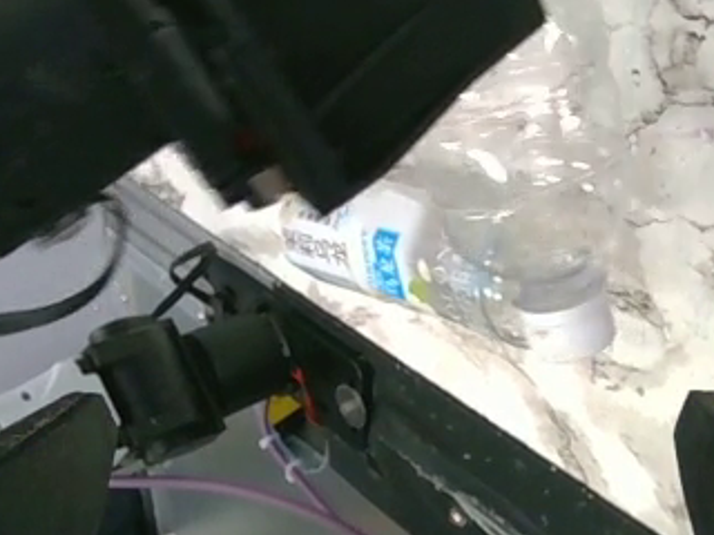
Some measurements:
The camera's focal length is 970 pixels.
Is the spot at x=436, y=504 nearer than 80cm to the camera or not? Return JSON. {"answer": true}
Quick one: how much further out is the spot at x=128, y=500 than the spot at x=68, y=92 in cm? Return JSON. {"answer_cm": 86.6}
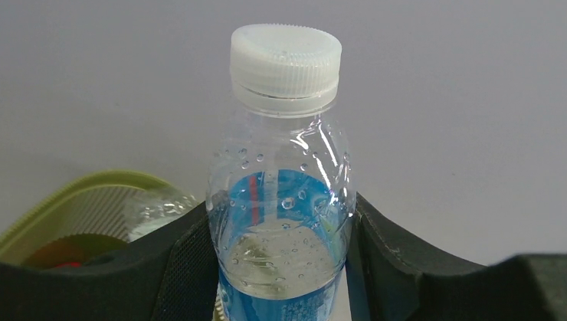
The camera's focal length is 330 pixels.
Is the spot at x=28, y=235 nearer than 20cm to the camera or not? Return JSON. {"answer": false}
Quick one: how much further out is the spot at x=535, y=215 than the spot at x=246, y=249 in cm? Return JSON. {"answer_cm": 39.9}
